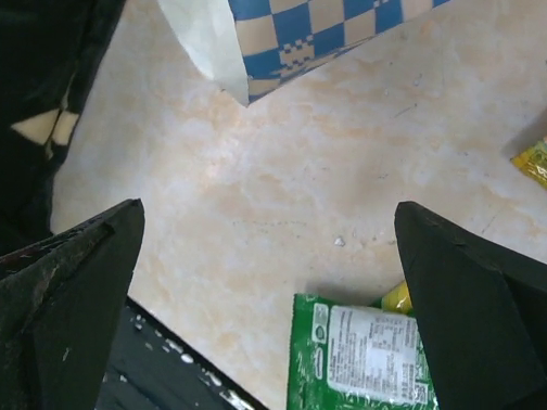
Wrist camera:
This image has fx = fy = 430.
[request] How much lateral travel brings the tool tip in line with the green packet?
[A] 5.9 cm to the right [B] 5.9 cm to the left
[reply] [A]
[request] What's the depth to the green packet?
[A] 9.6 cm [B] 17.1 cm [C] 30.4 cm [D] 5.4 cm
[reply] [C]
